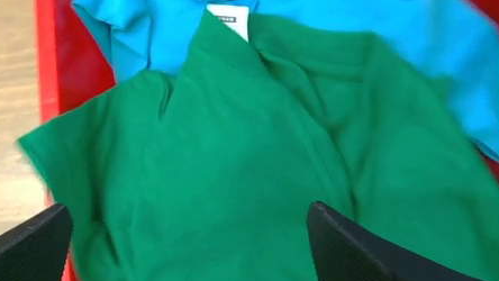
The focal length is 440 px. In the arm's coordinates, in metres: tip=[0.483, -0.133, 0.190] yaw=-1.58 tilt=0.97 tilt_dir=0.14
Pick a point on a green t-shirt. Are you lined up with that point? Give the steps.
Green t-shirt: pixel (190, 177)
Going straight down, the gripper lands at: (230, 203)
Gap right in the picture ≈ -0.022 m
Gap up in the picture ≈ 0.015 m
Picture right, in the arm's axes = (cos(yaw), sin(yaw)) = (cos(-1.58), sin(-1.58)) = (-0.009, -1.000)
Picture up, in the arm's axes = (-sin(yaw), cos(yaw)) = (1.000, -0.009)
Move = gap right · picture right + gap up · picture up = -0.022 · (-0.009, -1.000) + 0.015 · (1.000, -0.009) = (0.015, 0.022) m
New position = tip + move = (0.483, -0.133) + (0.015, 0.022) = (0.498, -0.111) m
Length of the move = √(0.015² + 0.022²) = 0.027 m
Lined up (within 0.02 m)? 0.027 ≥ 0.02, so no
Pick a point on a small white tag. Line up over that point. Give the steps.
Small white tag: pixel (235, 16)
Going straight down, the gripper lands at: (230, 203)
Gap right in the picture ≈ 0.003 m
Gap up in the picture ≈ 0.111 m
Picture right, in the arm's axes = (cos(yaw), sin(yaw)) = (cos(-1.58), sin(-1.58)) = (-0.009, -1.000)
Picture up, in the arm's axes = (-sin(yaw), cos(yaw)) = (1.000, -0.009)
Move = gap right · picture right + gap up · picture up = 0.003 · (-0.009, -1.000) + 0.111 · (1.000, -0.009) = (0.111, -0.004) m
New position = tip + move = (0.483, -0.133) + (0.111, -0.004) = (0.594, -0.137) m
Length of the move = √(0.111² + (-0.004)²) = 0.111 m
Lined up before moving (within 0.02 m)? 0.111 ≥ 0.02, so no
